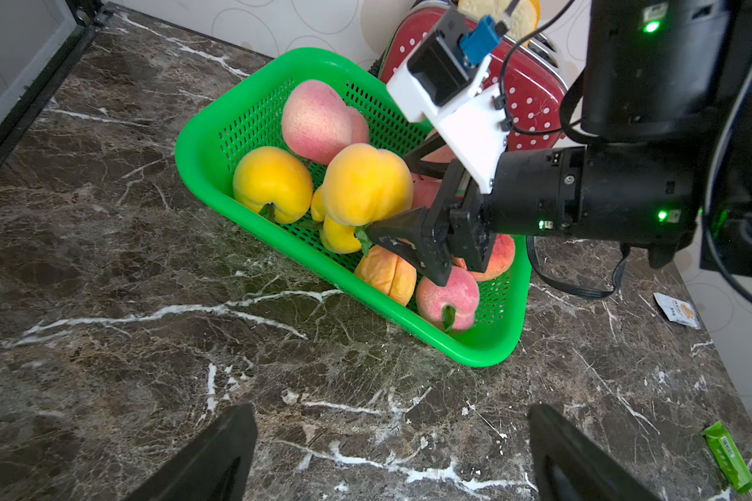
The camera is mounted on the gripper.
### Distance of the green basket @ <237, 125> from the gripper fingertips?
0.318 metres

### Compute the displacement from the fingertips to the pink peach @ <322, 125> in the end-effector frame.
0.068 metres left, then 0.067 metres up, then 0.255 metres forward

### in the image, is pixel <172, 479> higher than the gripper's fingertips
no

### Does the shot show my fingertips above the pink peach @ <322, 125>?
no

